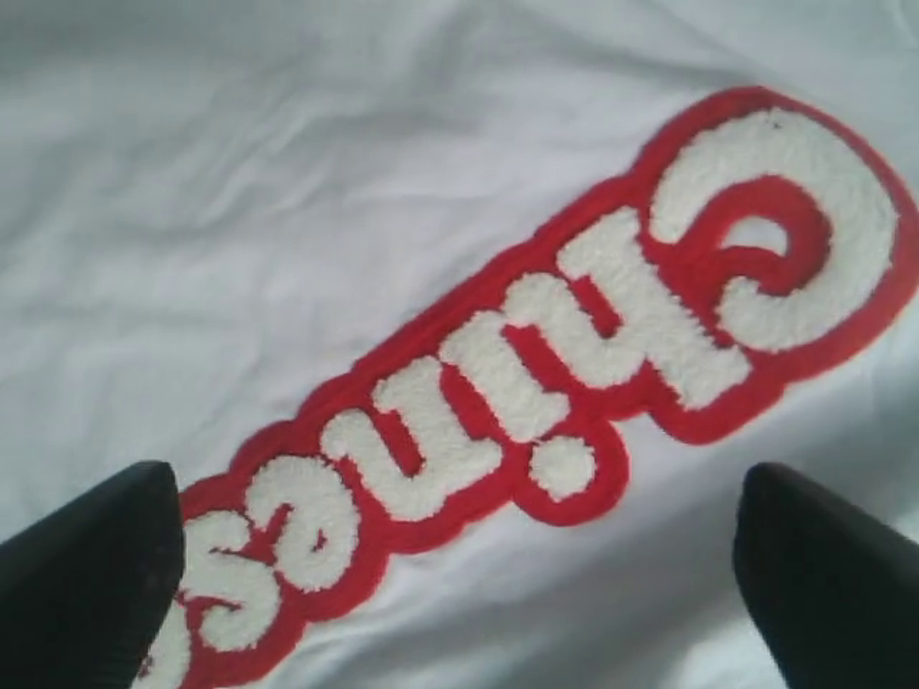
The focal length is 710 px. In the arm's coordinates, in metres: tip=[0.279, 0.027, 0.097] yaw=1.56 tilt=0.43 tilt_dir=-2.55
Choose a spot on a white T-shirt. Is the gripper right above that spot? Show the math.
White T-shirt: at (247, 187)
Going straight down, the gripper lands at: (540, 424)
Gap right in the picture: about -0.106 m
Gap up in the picture: about 0.078 m
Picture right, in the arm's axes = (cos(yaw), sin(yaw)) = (cos(1.56), sin(1.56)) = (0.011, 1.000)
Picture up, in the arm's axes = (-sin(yaw), cos(yaw)) = (-1.000, 0.011)
Move = gap right * picture right + gap up * picture up = -0.106 * (0.011, 1.000) + 0.078 * (-1.000, 0.011) = (-0.079, -0.105) m
Target = tip + move = (0.279, 0.027) + (-0.079, -0.105) = (0.200, -0.078) m
Distance to move = sqrt((-0.079)^2 + (-0.105)^2) = 0.131 m
Lined up (within 0.02 m)? 0.131 >= 0.02, so no
